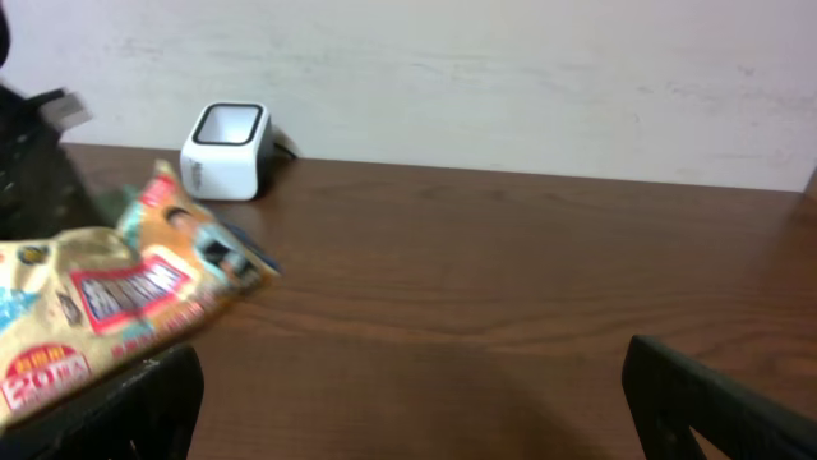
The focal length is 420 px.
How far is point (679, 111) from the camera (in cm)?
53.6
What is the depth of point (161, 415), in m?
0.08
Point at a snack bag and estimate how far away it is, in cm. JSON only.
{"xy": [109, 289], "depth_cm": 26.9}
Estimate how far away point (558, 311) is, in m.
0.35
